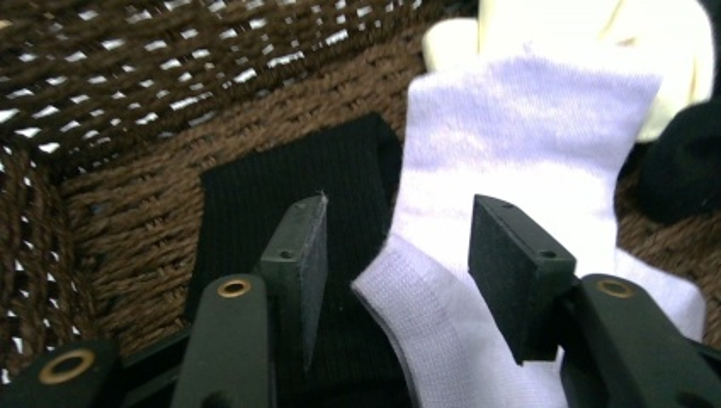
> Calculate the distance from the cream sock at pixel [664, 41] to the spot at pixel [667, 62]. [inches] Format: JSON
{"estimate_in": 0.3}
> Depth to the cream sock at pixel [664, 41], please. [inches] Format: JSON
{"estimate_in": 5.1}
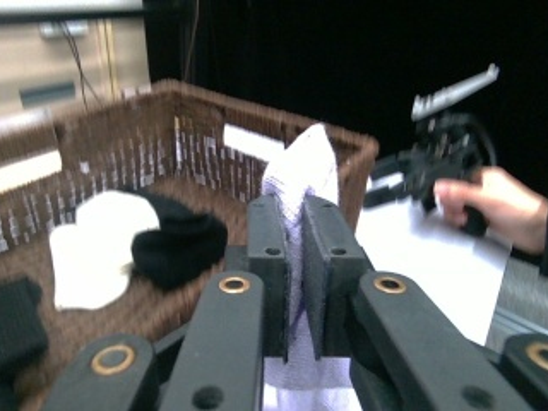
> Calculate the distance from the spot at pixel [71, 98] to the spot at pixel [55, 357]. [inches] Format: JSON
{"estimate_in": 60.7}
> Depth to the spot at pixel [71, 98], please. [inches] Format: JSON
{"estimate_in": 59.3}
